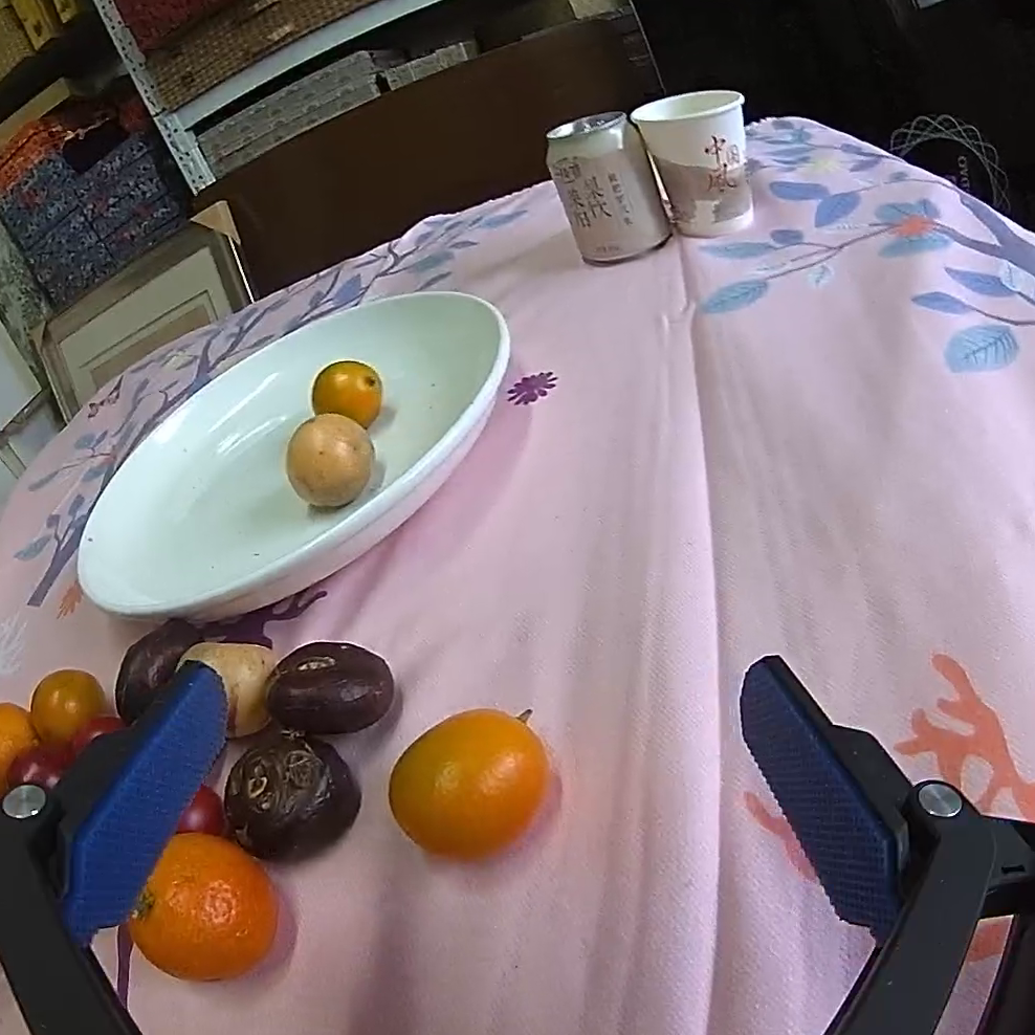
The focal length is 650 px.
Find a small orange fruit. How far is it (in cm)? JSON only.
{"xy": [347, 389], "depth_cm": 31.0}
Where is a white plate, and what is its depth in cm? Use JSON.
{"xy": [190, 546], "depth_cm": 31.5}
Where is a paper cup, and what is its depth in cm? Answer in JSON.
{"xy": [698, 160], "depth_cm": 33.5}
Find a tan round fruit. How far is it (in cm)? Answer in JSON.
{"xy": [328, 459], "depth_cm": 27.0}
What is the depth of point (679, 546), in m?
0.202
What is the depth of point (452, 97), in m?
1.009
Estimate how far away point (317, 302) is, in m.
0.545
